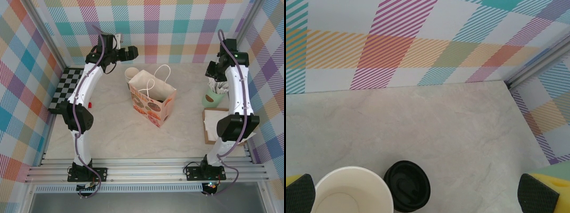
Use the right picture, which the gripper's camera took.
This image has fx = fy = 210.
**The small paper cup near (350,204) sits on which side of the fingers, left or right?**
Left

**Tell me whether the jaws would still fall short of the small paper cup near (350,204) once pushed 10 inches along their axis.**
Nope

